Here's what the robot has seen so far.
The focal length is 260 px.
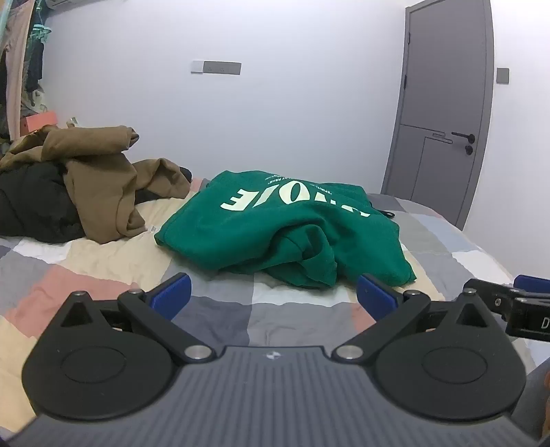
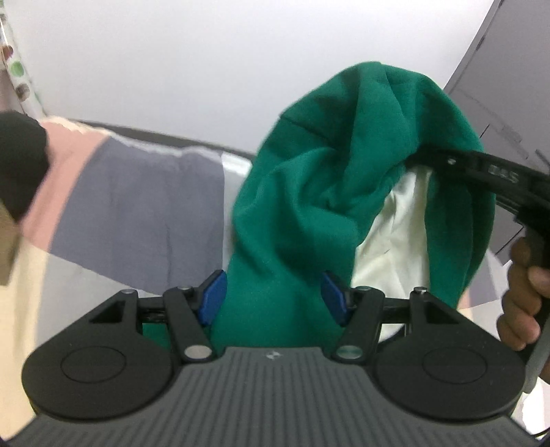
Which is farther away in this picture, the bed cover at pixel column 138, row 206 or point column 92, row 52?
Point column 92, row 52.
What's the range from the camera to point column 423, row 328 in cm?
Approx. 6.3 centimeters.
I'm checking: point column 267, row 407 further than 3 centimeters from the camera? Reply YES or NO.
YES.
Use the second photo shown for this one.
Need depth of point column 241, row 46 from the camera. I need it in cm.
Approx. 97.0 centimeters.
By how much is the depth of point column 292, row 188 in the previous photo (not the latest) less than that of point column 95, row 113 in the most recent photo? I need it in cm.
46.8 centimeters.
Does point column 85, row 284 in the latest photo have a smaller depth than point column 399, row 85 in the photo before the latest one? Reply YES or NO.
YES.
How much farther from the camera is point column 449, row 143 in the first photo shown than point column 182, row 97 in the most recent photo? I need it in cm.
19.0 centimeters.
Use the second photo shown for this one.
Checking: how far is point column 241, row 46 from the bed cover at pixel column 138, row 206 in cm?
Approx. 107.6 centimeters.
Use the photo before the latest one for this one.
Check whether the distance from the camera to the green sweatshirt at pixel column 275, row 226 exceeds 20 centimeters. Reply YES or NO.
YES.
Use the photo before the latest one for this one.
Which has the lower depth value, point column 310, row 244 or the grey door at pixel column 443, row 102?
Point column 310, row 244.
